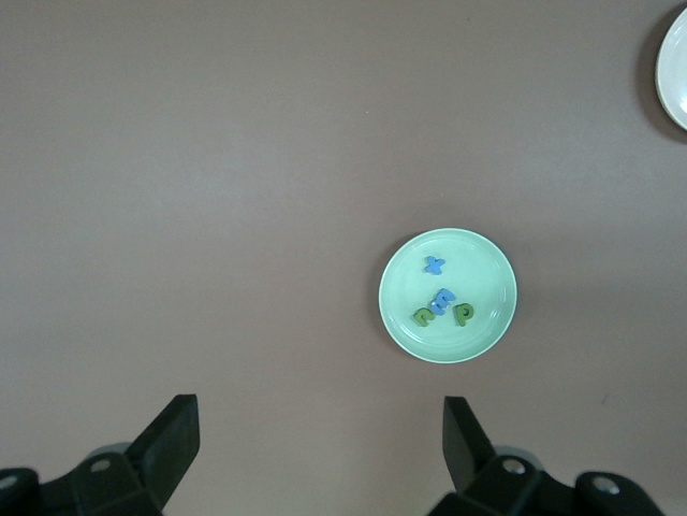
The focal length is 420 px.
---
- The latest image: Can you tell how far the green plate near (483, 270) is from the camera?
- 61.8 cm.
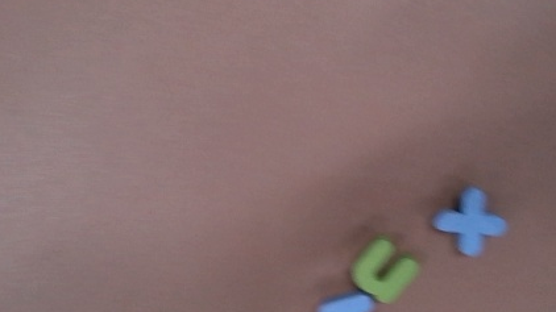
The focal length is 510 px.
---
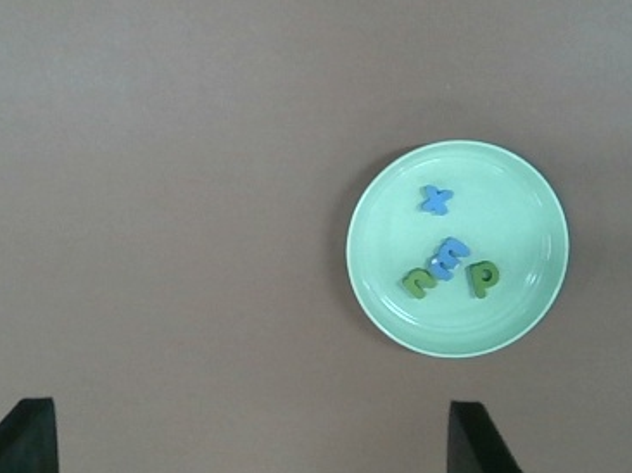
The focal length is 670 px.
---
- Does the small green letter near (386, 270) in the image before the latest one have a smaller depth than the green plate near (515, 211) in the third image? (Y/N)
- Y.
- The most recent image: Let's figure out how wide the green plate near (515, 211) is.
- 20.0 cm.
